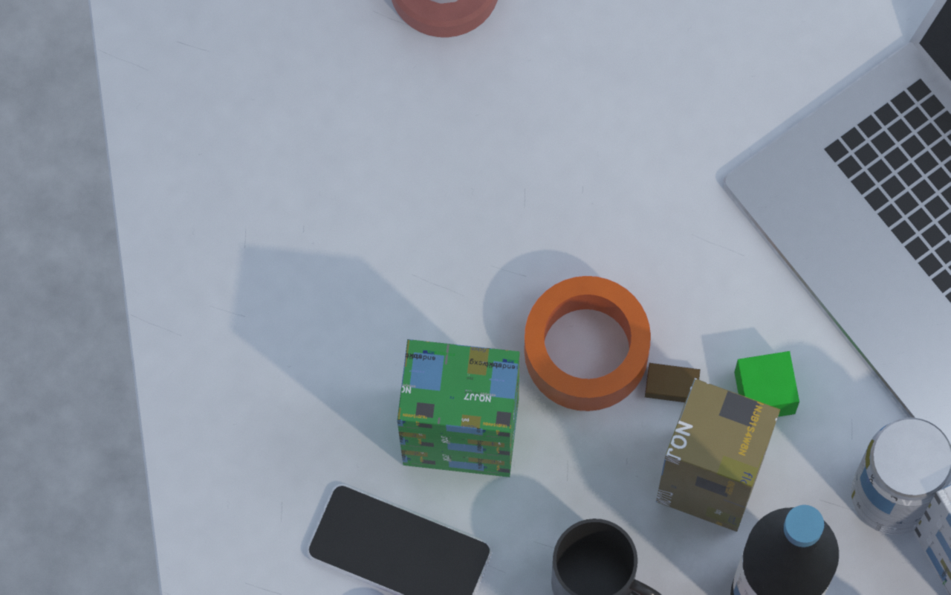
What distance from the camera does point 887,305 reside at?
289.1 cm

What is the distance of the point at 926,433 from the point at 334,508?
51.7 centimetres

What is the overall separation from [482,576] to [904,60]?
60.5 centimetres

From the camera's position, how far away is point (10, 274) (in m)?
3.879

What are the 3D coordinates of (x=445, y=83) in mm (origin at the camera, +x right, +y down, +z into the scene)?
(-27, -193, 2964)

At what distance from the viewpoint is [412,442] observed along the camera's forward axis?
2.777 meters

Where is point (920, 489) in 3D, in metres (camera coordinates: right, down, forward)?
(0.369, 0.158, 2.712)

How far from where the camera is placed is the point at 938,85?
2.947 m

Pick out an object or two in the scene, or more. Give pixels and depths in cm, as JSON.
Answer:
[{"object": "box", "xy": [458, 407], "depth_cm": 270.9}, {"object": "jar", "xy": [901, 474], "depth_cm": 271.5}]

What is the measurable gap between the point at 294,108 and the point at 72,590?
1007 millimetres

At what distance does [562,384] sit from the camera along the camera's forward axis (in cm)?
283.7

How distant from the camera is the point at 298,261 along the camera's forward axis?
2.920 m

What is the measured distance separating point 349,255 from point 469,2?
0.253 meters

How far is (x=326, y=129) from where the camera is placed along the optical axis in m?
2.953

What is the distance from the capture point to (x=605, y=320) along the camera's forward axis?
2902 mm
